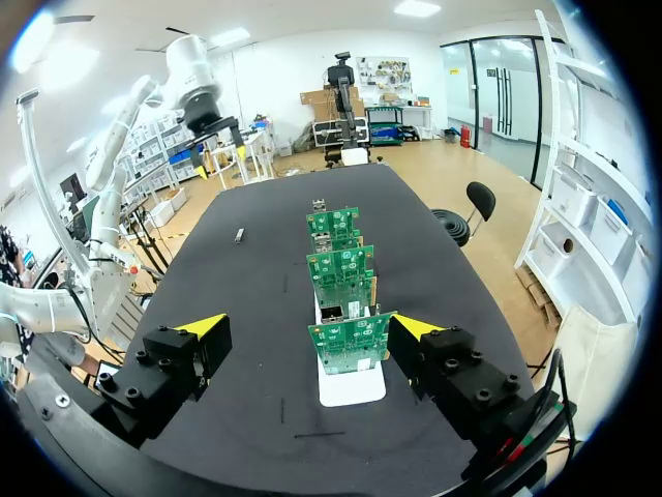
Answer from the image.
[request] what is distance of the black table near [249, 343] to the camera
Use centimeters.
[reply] Close to 29.1 cm.
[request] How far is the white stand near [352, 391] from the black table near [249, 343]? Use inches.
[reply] Approximately 6.5 in.
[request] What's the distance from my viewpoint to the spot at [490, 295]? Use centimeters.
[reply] Close to 26.7 cm.
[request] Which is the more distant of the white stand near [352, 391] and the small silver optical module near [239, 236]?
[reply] The small silver optical module lies farther out.
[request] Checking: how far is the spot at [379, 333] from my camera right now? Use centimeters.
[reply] I'd estimate 16.0 cm.
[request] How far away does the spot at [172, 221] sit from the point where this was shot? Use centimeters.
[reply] Roughly 262.5 cm from the viewpoint.
